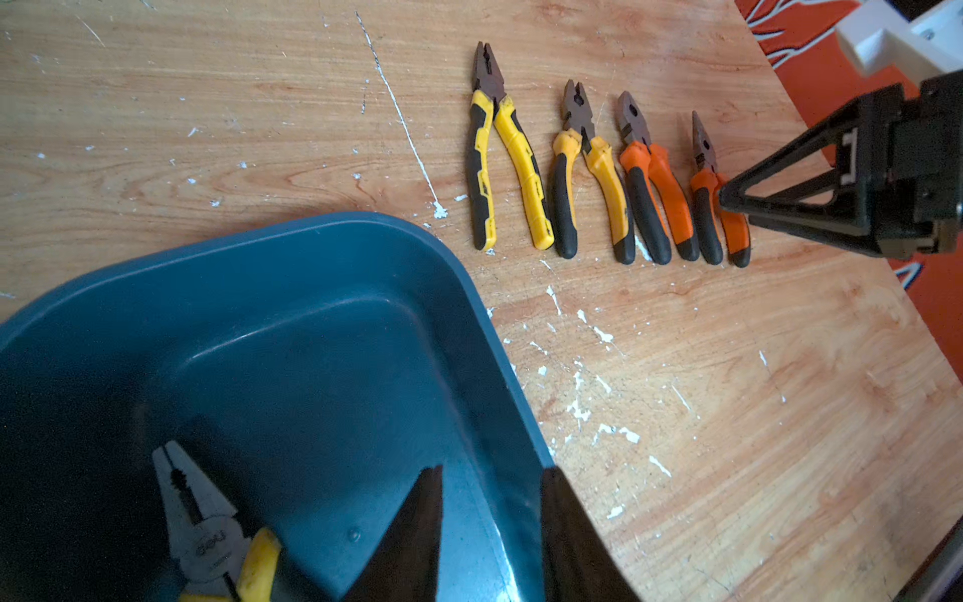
Are my fingertips within 240 millimeters of the tray at 312,339?
[A] No
[B] Yes
Answer: B
